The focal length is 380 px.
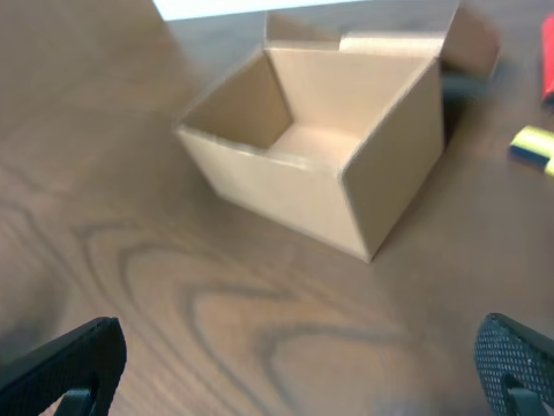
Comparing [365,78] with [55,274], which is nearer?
[365,78]

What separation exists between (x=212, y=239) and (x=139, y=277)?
82 mm

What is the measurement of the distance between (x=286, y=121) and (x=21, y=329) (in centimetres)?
35.8

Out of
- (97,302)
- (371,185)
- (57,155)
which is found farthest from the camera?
(57,155)

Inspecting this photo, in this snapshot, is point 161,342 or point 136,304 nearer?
point 161,342

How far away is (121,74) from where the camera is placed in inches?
32.12

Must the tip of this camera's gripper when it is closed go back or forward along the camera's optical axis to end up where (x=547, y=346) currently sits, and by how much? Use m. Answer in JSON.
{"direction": "back", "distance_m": 0.025}

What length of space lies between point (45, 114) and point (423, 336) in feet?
2.83

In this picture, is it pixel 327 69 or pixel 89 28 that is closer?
pixel 327 69

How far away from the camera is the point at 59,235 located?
18.88 inches

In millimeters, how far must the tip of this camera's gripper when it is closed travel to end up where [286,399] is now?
178

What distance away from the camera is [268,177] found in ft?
0.94

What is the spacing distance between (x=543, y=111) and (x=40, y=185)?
663 mm

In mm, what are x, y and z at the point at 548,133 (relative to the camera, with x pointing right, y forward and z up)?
(235, 309, 64)

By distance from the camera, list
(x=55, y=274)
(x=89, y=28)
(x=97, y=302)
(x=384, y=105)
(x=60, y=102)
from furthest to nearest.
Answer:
(x=89, y=28) → (x=60, y=102) → (x=55, y=274) → (x=97, y=302) → (x=384, y=105)

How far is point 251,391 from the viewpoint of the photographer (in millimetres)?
260

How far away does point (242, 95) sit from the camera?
39.0cm

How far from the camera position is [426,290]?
0.26 metres

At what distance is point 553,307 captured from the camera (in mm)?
223

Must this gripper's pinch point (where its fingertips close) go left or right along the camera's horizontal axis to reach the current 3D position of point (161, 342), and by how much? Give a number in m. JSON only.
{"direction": "left", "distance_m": 0.100}

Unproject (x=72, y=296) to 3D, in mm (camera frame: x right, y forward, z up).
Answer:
(-210, 394, -91)

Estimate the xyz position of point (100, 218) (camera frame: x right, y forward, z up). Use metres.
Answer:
(-0.215, 0.469, -0.013)

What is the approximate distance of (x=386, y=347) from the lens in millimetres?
245

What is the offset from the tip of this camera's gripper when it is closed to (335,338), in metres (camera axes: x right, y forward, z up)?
(0.037, 0.168, -0.057)

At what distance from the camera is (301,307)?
0.29 m

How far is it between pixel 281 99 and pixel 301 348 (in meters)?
0.28

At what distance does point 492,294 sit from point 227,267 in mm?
213
